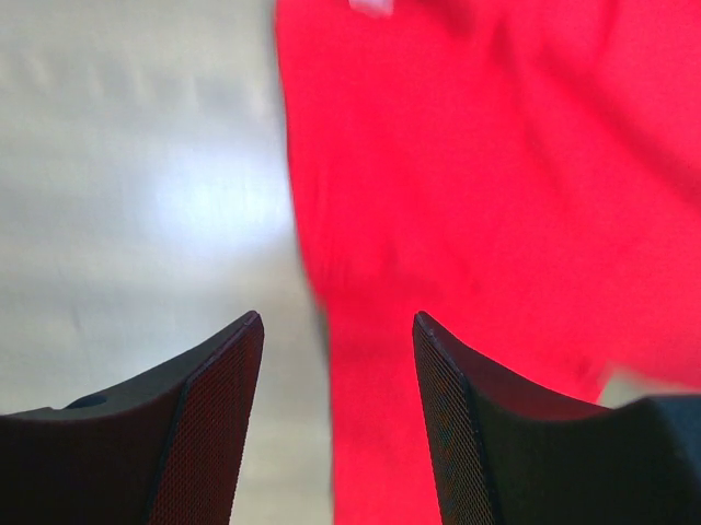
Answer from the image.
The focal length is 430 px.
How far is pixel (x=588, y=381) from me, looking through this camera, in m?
Around 0.284 metres.
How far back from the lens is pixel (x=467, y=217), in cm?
Roughly 26.4 centimetres from the viewpoint.
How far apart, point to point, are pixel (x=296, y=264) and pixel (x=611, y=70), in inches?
~9.1 inches
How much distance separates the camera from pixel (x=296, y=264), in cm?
Estimated at 25.1 centimetres.
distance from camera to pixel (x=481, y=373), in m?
About 0.089 metres from the camera.
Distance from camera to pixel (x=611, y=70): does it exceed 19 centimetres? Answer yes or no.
yes
